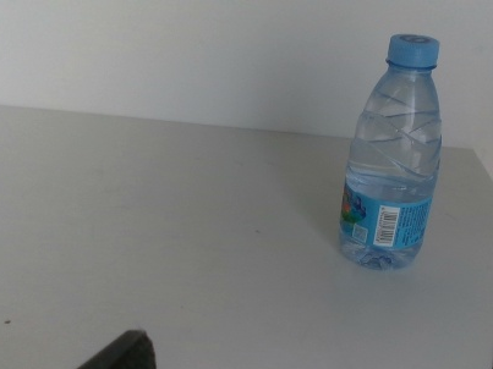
<question>What two moves in the plane at right angles to the fingers would put the TCP in line with the blue cap in millimeters? Use a full sentence.</question>
<answer>For the TCP to aim directly at the blue cap, the required in-plane correction is 65 mm to the right and 47 mm up.</answer>
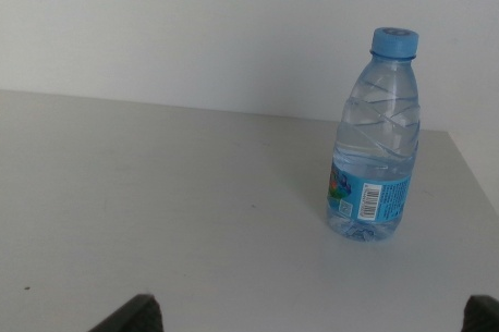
<question>What two moves in the plane at right angles to the fingers would put the TCP in line with the blue cap in millimeters? Use a full sentence.</question>
<answer>For the TCP to aim directly at the blue cap, the required in-plane correction is 65 mm to the right and 50 mm up.</answer>
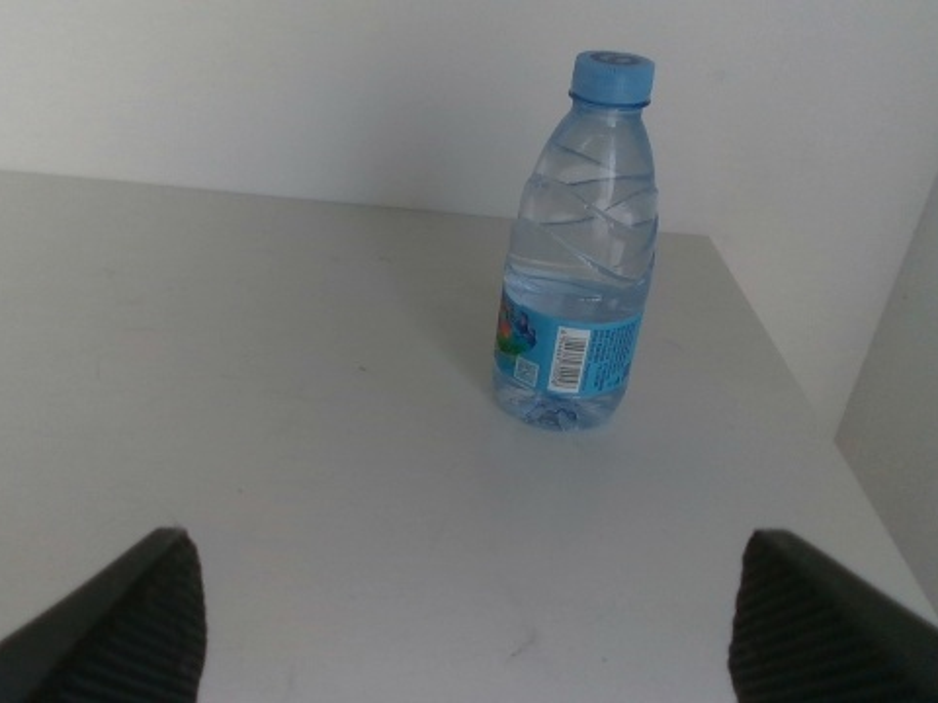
<question>What two moves in the plane at right angles to the fingers would put the TCP in line with the blue cap in millimeters? Use a full sentence.</question>
<answer>For the TCP to aim directly at the blue cap, the required in-plane correction is 64 mm to the right and 50 mm up.</answer>
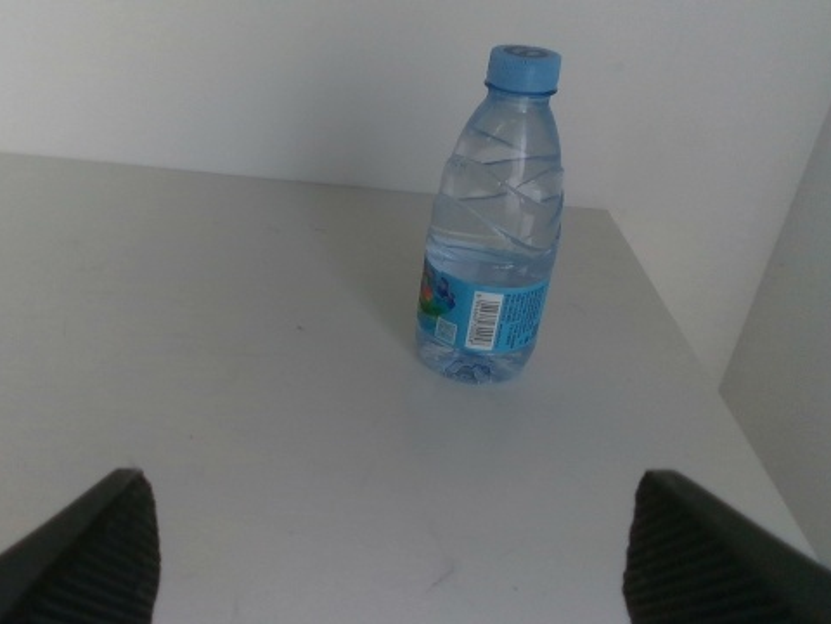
<question>What two moves in the plane at right angles to the fingers would put the TCP in line with the blue cap in millimeters? Use a full sentence.</question>
<answer>For the TCP to aim directly at the blue cap, the required in-plane correction is 66 mm to the right and 52 mm up.</answer>
